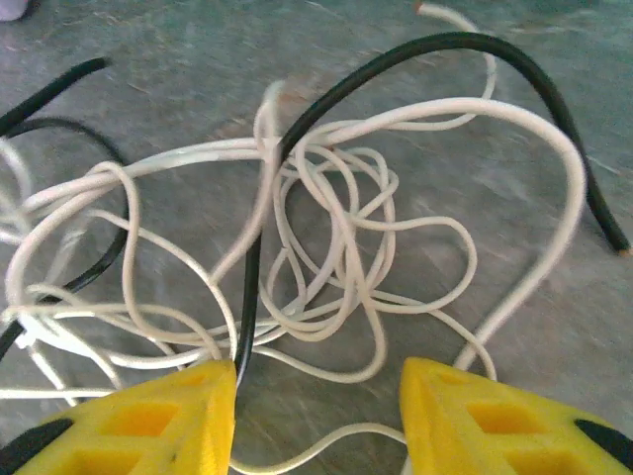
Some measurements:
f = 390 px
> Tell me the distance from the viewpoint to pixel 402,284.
10.0 centimeters
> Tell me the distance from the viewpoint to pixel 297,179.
11.1 centimeters
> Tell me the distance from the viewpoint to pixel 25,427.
11.2 centimeters
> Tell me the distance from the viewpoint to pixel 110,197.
12.2 centimeters
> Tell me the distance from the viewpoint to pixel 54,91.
13.4 centimeters
